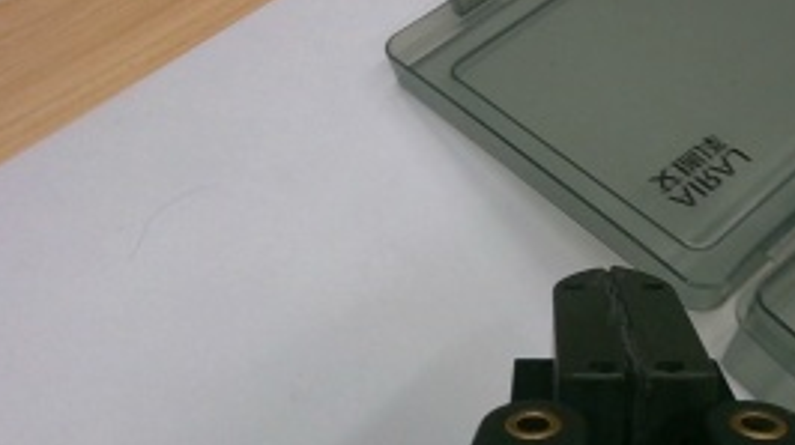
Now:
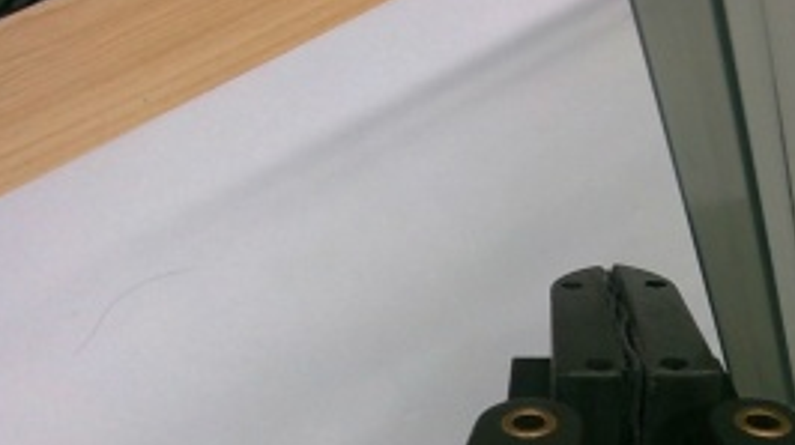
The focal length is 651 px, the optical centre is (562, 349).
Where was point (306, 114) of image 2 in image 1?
[283, 59]
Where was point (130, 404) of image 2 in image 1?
[179, 294]
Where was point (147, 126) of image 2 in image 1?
[146, 80]
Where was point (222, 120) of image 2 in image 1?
[211, 70]
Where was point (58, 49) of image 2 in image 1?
[38, 28]
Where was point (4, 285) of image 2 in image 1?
[49, 217]
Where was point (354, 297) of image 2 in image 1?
[349, 195]
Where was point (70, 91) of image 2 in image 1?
[58, 63]
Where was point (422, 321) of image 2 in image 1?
[407, 206]
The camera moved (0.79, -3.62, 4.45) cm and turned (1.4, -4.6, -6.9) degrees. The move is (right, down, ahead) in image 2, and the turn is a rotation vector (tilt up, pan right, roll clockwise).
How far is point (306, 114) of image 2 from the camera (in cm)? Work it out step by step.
Match in image 1: (283, 59)
Lens distortion: small
Without the rotation = (283, 59) rotated by (-1.4, 4.6, 6.9) degrees = (379, 59)
Parallax in x = 379 − 306 = 73 px
Pixels from centre = 379 − 562 = -183 px
Depth = (focal length × move right − pixels from centre × move ahead) / parallax = (651 × 0.79 − (-183) × 4.45) / 73 = (514.29 − (-814.35)) / 73 = 1328.64 / 73 = 18.2 cm
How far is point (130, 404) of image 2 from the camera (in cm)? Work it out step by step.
Match in image 1: (179, 294)
Lens distortion: small
Without the rotation = (179, 294) rotated by (-1.4, 4.6, 6.9) degrees = (255, 271)
Parallax in y = 271 − 404 = -133 px
Pixels from centre = 271 − 349 = -78 px
Depth = (focal length × move down − pixels from centre × move ahead) / parallax = (651 × (-3.62) − (-78) × 4.45) / (-133) = (-2356.62 − (-347.1)) / (-133) = -2009.52 / (-133) = 15.1 cm
